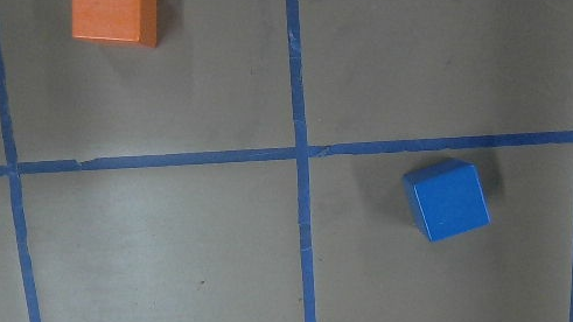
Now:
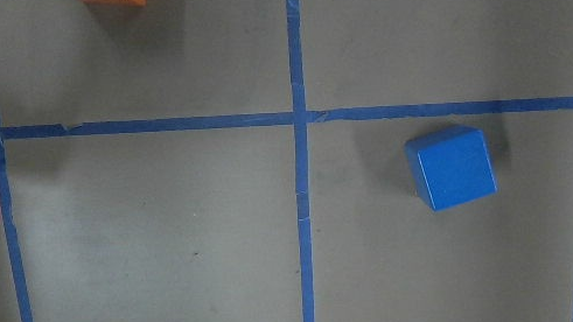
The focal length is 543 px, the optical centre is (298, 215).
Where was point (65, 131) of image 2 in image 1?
[79, 166]
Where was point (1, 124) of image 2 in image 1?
[19, 159]
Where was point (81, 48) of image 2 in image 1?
[95, 88]
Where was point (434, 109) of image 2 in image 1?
[430, 143]
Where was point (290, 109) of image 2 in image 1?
[292, 144]
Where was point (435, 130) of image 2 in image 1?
[431, 163]
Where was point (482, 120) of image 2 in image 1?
[476, 154]
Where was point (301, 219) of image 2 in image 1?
[304, 249]
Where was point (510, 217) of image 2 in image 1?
[505, 246]
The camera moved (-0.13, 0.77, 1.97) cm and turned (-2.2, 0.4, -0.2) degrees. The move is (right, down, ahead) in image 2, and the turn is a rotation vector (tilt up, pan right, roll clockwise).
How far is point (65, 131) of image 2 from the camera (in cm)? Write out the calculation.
Same point in image 1: (79, 166)
Lens distortion: small
Without the rotation = (79, 166) rotated by (2.2, -0.4, 0.2) degrees = (74, 144)
Shift in y = 144 - 131 = 13 px
Pixels from centre = 144 - 215 = -71 px
Depth = (focal length * move down - pixels from centre * move ahead) / shift = (543 * 0.77 - (-71) * 1.97) / 13 = (418.11 - (-139.87)) / 13 = 557.98 / 13 = 42.9 cm
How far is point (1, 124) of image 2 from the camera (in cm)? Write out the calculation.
Same point in image 1: (19, 159)
Lens distortion: small
Without the rotation = (19, 159) rotated by (2.2, -0.4, 0.2) degrees = (13, 137)
Shift in y = 137 - 124 = 13 px
Pixels from centre = 137 - 215 = -78 px
Depth = (focal length * move down - pixels from centre * move ahead) / shift = (543 * 0.77 - (-78) * 1.97) / 13 = (418.11 - (-153.66)) / 13 = 571.77 / 13 = 44.0 cm
